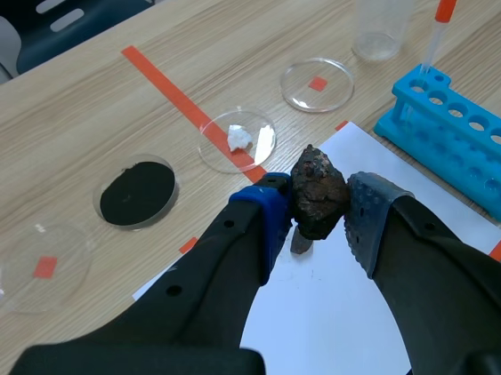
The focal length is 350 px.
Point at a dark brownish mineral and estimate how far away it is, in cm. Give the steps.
Position in the image: (321, 194)
Edge pixels: (292, 192), (348, 191)
Size in pixels = sqrt((348 - 292)**2 + (192 - 191)**2) = 56 px
Actual size ~ 2.3 cm
Distance from the camera = focal length * actual size / size in pixels = 350 * 2.3 / 56 = 14.4 cm
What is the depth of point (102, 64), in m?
0.480
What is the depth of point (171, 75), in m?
0.463
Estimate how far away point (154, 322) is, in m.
0.068
